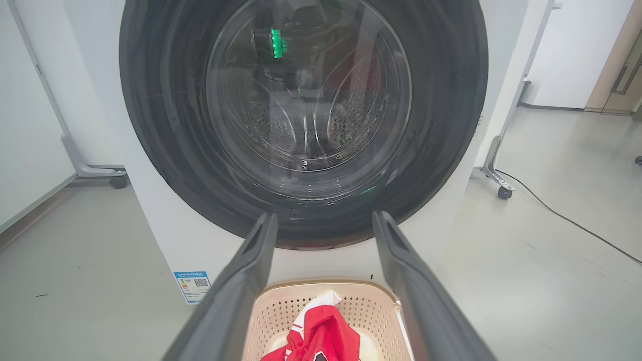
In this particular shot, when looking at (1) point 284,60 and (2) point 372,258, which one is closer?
(1) point 284,60

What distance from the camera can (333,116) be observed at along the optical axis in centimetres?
40.0

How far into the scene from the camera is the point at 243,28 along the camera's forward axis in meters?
0.328

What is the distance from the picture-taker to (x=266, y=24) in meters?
0.328

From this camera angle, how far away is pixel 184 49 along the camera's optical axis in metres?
0.312

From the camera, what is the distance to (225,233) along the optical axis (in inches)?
19.17

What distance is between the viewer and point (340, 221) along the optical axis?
43.1 cm

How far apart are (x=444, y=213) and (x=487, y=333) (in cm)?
39.9

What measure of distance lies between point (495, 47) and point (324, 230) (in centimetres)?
37.1

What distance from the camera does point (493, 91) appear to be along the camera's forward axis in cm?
35.5

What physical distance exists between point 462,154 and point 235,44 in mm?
370

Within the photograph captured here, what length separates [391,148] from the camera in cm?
40.5

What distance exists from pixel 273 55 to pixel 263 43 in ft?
0.069

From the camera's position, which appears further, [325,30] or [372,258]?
[372,258]

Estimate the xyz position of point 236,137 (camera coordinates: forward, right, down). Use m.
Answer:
(0.393, -0.137, -0.091)

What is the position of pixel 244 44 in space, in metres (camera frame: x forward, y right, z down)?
(0.340, -0.110, -0.211)
